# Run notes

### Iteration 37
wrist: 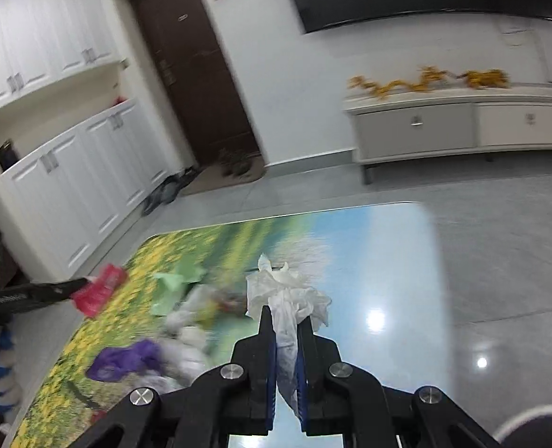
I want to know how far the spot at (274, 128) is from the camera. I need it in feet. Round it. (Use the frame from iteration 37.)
6 ft
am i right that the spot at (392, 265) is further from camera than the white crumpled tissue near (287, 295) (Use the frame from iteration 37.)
yes

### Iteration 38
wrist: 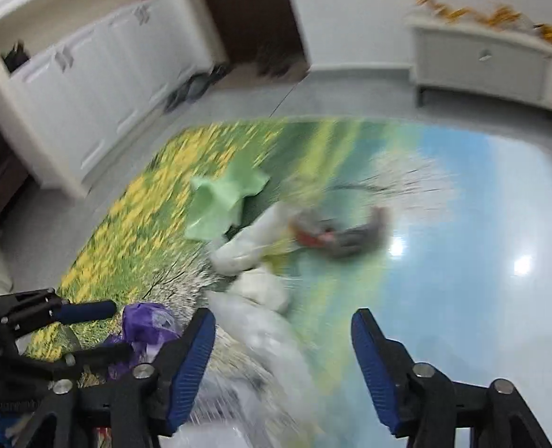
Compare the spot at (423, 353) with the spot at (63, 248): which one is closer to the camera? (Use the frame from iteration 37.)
the spot at (423, 353)
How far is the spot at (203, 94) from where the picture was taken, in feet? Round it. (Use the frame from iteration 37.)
8 ft
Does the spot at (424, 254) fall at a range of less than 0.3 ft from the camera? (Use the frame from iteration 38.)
no
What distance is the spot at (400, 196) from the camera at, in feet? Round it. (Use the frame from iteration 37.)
4 ft
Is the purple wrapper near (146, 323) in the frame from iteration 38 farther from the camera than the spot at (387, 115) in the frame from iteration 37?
no
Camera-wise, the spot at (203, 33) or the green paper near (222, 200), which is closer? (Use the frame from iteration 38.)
the green paper near (222, 200)
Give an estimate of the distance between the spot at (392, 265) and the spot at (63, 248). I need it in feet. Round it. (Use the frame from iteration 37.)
7 ft
